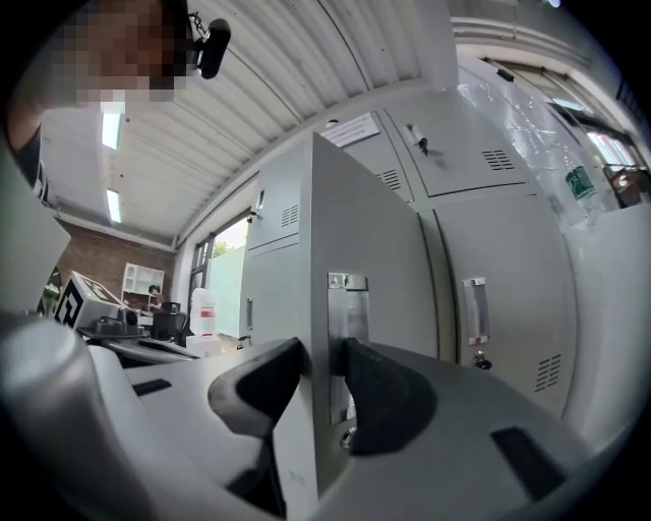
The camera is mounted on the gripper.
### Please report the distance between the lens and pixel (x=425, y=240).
259 millimeters

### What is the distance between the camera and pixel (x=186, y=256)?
2774 millimeters

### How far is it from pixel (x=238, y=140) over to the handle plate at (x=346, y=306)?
2097 millimeters

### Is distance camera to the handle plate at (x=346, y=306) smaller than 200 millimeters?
yes

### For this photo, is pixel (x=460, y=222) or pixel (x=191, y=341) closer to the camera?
pixel (x=460, y=222)

